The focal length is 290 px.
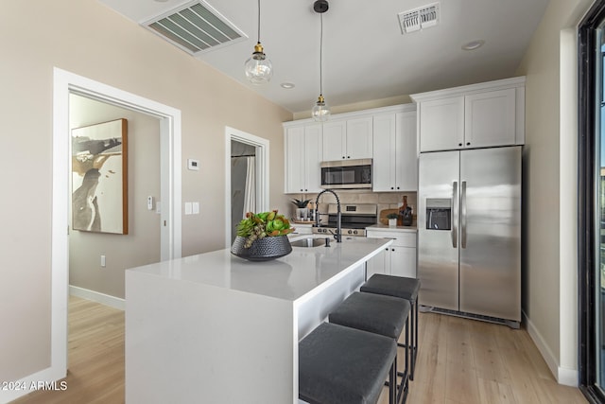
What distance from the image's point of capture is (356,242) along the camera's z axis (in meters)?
2.20

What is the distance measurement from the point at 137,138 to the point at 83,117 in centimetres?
108

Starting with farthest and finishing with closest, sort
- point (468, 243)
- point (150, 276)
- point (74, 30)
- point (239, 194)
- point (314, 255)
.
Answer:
point (239, 194)
point (468, 243)
point (74, 30)
point (314, 255)
point (150, 276)

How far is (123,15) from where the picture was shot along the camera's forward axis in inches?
91.0

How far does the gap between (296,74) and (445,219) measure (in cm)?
234

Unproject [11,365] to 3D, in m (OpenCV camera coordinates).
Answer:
(-1.76, 0.99, 1.76)

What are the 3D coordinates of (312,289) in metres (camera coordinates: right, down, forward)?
(0.04, 0.32, 1.07)

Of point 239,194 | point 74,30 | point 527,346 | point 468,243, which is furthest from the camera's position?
point 239,194

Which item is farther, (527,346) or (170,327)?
(527,346)

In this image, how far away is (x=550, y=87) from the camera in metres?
2.16

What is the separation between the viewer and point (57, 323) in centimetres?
195

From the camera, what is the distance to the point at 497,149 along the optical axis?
2.88m

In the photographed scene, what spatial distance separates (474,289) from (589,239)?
1.35 m

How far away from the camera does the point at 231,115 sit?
3506 millimetres

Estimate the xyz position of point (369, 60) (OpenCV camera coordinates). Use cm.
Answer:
(70, -148, 303)

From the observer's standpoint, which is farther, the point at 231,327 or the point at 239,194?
the point at 239,194

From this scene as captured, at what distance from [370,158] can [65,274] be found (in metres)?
3.45

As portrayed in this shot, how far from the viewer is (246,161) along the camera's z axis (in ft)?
15.0

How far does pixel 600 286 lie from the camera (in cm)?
176

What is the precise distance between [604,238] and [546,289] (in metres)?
0.71

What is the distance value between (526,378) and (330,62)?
3165 mm

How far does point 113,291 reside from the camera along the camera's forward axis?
3326 millimetres

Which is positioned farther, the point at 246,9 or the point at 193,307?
the point at 246,9
